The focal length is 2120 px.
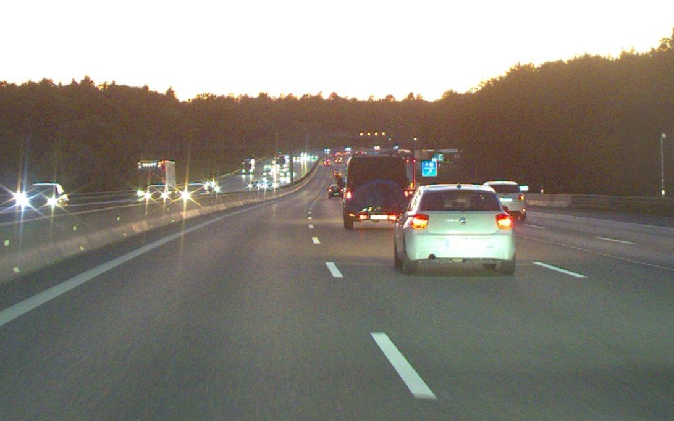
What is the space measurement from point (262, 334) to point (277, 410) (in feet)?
22.4

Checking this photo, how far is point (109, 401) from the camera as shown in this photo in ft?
48.0

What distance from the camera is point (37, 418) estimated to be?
537 inches

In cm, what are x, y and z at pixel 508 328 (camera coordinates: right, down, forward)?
(179, 122, 2218)

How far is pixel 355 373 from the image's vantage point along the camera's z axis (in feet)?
55.4

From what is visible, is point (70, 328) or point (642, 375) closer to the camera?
point (642, 375)

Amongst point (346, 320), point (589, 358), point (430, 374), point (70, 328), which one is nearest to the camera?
point (430, 374)

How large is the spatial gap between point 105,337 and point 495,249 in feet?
39.0

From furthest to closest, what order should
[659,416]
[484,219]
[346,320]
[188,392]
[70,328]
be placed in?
1. [484,219]
2. [346,320]
3. [70,328]
4. [188,392]
5. [659,416]

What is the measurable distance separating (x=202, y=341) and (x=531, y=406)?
5.90m

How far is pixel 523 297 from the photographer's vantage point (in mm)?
28052

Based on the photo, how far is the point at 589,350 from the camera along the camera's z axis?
1926 cm

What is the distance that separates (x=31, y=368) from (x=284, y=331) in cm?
486

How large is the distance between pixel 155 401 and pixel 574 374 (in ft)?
13.1

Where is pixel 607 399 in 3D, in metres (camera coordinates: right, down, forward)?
(1.92, 1.33, 15.08)

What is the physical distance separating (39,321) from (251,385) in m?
7.04

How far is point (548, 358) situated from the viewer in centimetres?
1850

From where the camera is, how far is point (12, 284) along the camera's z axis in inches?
1131

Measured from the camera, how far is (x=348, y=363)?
17856mm

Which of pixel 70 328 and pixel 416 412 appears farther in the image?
pixel 70 328

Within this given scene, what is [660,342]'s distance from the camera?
20.1 meters

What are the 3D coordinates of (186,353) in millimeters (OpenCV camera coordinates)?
(-1329, 1258, 18735)

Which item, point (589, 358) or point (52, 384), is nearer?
point (52, 384)
